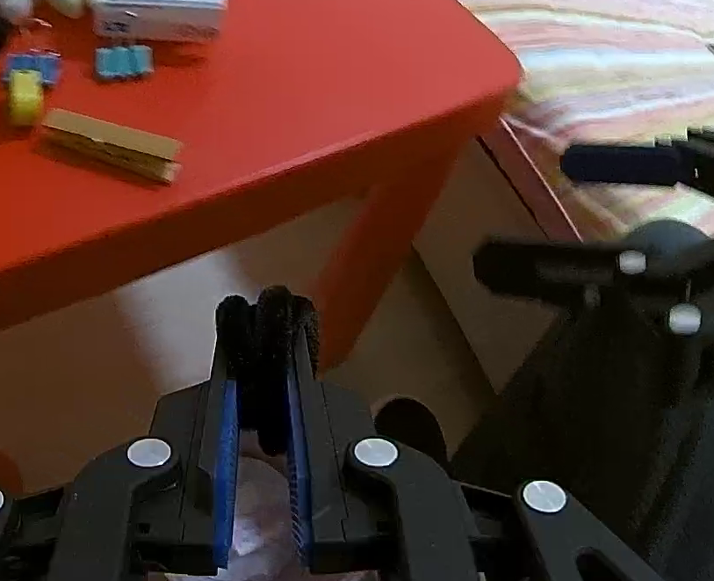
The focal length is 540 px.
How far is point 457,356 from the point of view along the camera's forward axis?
777mm

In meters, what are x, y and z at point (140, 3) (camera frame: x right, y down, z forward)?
(-0.101, -0.137, 0.218)

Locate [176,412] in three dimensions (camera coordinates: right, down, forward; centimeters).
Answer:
(-3.1, 2.2, 9.0)

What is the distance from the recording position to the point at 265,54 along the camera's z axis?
0.890 ft

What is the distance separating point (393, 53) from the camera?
30.9 cm

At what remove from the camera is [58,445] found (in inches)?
21.59

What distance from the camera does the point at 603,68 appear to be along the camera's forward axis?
1.797 feet

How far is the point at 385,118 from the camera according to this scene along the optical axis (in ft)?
0.904

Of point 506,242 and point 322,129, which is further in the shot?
point 322,129

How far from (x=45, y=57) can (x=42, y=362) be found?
0.492 m

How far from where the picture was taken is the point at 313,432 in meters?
0.086

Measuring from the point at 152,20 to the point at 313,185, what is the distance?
0.116 metres

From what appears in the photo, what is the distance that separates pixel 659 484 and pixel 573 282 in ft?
0.680

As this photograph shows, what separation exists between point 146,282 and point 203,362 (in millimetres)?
135

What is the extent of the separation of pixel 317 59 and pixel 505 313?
434 millimetres

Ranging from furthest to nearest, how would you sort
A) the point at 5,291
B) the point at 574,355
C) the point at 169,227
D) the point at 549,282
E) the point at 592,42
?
the point at 592,42, the point at 574,355, the point at 169,227, the point at 5,291, the point at 549,282

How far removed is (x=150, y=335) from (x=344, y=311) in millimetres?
253

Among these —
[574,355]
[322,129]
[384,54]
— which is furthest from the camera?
[574,355]

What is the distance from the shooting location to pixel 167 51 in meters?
0.250

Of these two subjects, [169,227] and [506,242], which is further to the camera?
[169,227]

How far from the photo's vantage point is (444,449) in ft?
2.265

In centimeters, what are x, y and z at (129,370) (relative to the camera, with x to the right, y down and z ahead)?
(-27.7, 10.5, 62.4)

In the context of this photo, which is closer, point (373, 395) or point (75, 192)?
point (75, 192)
